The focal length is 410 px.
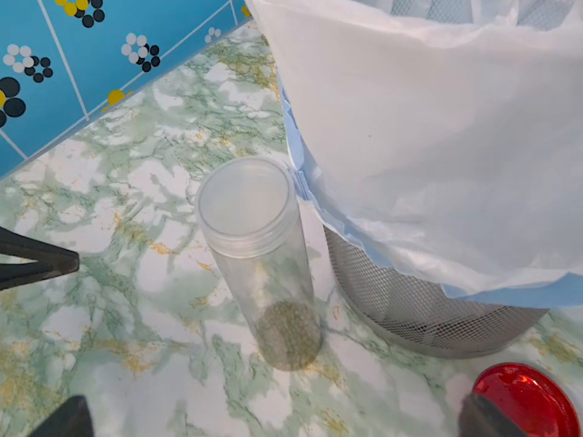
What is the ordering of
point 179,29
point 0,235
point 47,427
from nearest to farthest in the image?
point 47,427
point 0,235
point 179,29

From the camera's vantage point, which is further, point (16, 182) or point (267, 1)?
point (16, 182)

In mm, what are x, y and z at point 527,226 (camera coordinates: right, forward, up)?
(84, 152, -2)

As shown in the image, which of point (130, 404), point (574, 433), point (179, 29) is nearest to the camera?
point (574, 433)

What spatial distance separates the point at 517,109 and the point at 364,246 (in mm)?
86

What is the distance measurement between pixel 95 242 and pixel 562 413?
433 mm

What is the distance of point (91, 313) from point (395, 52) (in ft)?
1.20

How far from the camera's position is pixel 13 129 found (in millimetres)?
555

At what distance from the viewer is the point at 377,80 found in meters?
0.14

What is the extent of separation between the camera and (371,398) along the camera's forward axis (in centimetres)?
32.5

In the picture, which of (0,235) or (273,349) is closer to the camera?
(0,235)

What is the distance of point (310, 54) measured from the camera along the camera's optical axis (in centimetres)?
14.9

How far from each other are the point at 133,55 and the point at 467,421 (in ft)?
2.24

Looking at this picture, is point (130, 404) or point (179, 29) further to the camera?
point (179, 29)

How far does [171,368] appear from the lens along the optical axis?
13.66 inches

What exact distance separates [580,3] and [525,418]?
265 mm

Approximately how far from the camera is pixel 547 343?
338 mm

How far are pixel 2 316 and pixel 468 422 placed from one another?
44.1 centimetres

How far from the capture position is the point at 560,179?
0.455ft

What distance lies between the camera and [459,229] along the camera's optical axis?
160 mm

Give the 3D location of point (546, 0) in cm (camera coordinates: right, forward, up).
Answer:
(17.5, 28.3, 14.1)

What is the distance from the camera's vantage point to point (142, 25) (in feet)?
2.03

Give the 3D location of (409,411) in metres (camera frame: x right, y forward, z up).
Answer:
(0.086, 0.317, -0.132)
